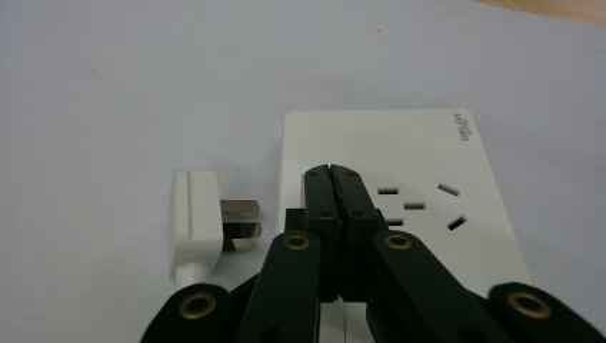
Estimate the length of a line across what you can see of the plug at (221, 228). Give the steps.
True size ~ 3.3 cm
Edges: (173, 228), (260, 228)
Size in pixels = 260 - 173 = 87 px
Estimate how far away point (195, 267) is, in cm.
10.8
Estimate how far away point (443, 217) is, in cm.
11.4
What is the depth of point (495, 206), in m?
0.12
